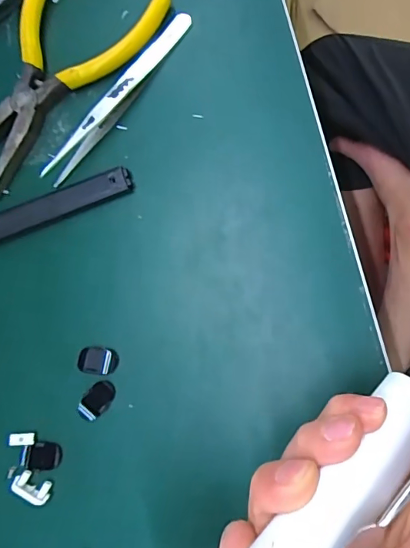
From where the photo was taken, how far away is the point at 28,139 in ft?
0.879

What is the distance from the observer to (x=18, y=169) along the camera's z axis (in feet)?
0.903

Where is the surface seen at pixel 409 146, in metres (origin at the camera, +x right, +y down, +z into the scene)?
(0.230, -0.144, 0.441)

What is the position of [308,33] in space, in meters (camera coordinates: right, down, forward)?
(0.182, -0.425, 0.704)

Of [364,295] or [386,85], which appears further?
[386,85]

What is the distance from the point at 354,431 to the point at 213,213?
0.438 feet

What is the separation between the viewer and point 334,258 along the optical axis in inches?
8.92

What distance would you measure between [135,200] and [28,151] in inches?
2.79

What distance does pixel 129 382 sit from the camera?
25.0cm

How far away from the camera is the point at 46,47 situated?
278mm

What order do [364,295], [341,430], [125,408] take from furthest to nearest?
[125,408], [364,295], [341,430]

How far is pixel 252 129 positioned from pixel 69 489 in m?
0.208

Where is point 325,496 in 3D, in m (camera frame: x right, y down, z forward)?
(0.047, 0.082, 0.170)

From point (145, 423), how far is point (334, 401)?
106 millimetres

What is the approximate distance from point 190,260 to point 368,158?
358 millimetres

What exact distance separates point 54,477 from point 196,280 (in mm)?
118

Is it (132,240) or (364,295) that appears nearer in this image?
(364,295)

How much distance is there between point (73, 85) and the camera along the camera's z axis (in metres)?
0.265

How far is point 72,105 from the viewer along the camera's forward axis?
0.883 ft

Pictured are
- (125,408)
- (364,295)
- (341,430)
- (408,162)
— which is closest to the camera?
(341,430)

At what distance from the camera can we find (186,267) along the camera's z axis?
9.91 inches

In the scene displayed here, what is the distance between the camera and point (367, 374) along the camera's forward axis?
0.218m
